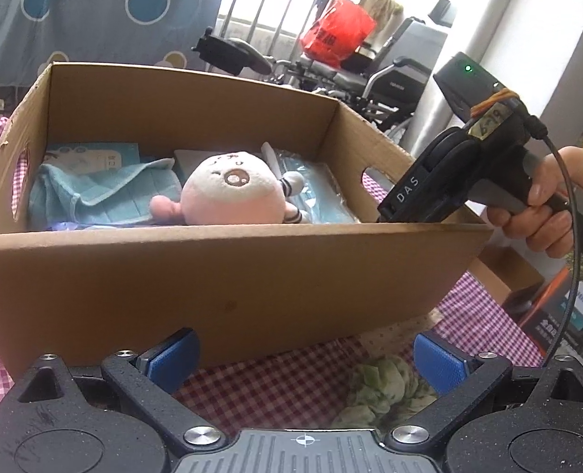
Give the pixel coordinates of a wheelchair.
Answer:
(367, 70)

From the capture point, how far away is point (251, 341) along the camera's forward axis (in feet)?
0.670

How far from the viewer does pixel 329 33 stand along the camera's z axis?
4.145 feet

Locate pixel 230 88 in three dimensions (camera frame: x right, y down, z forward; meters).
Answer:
(-0.067, -0.162, 0.358)

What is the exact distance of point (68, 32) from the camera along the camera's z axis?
1.094 metres

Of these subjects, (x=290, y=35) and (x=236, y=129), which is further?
(x=290, y=35)

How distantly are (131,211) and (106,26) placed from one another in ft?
4.757

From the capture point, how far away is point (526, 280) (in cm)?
111.7

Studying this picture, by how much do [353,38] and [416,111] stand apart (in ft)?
1.393

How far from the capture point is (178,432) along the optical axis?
62 mm

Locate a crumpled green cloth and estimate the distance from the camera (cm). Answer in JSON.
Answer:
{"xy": [381, 390], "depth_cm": 20.1}

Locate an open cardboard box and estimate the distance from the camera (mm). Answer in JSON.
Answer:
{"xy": [212, 280], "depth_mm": 151}

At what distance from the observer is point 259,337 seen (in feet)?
0.674

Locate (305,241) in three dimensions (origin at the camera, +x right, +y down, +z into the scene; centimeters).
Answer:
(0.6, 0.2, 16.0)

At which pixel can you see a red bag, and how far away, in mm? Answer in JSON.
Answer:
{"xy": [336, 30], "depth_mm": 1255}

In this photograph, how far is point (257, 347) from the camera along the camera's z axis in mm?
212

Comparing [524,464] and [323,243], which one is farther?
[323,243]

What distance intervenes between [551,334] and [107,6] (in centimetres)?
195.1

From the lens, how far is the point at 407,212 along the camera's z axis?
0.220m

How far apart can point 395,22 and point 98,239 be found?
2.111 meters

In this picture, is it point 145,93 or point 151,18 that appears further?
point 151,18
